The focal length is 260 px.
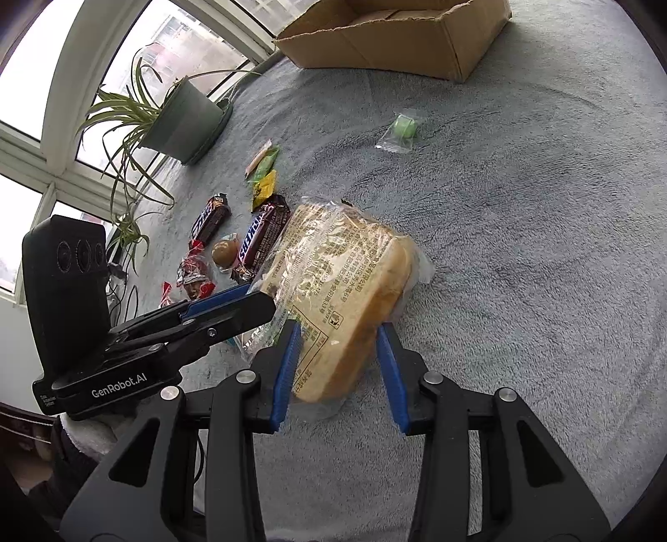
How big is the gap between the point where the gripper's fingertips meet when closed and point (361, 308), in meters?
0.025

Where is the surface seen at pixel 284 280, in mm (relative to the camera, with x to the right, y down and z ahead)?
(-28, 10, 143)

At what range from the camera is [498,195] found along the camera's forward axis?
0.121 metres

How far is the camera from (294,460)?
144 mm

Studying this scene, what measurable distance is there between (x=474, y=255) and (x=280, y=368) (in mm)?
109

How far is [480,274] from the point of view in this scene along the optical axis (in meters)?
0.119

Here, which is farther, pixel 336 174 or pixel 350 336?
pixel 336 174

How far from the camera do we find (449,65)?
136 mm

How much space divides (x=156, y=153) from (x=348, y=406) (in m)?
0.815

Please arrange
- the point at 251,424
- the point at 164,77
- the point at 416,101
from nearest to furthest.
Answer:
1. the point at 251,424
2. the point at 416,101
3. the point at 164,77

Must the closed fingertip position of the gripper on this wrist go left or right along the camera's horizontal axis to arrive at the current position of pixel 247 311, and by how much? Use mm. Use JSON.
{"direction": "left", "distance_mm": 48}

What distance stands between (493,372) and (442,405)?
0.063 m

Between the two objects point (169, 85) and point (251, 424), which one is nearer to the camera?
point (251, 424)

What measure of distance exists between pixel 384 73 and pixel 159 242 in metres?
0.445

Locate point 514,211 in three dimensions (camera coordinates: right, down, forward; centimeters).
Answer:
(9.9, -2.9, 11.4)

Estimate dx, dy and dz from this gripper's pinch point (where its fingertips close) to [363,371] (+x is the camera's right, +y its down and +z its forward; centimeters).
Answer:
(1.5, 2.3, 0.4)

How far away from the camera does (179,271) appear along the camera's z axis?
0.773 feet

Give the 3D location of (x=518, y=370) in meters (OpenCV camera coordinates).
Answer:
(0.090, 0.052, 0.094)

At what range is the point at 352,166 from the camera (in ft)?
0.605

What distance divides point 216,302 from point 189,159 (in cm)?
35.0

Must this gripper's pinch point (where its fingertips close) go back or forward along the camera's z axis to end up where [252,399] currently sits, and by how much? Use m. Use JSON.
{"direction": "back", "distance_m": 0.061}

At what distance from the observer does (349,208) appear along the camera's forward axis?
0.138 meters

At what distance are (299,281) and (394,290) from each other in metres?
0.050

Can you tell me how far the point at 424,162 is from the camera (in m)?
0.153

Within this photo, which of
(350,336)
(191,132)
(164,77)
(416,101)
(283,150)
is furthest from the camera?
(164,77)

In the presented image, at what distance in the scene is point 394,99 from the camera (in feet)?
0.591

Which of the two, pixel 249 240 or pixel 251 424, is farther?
pixel 249 240
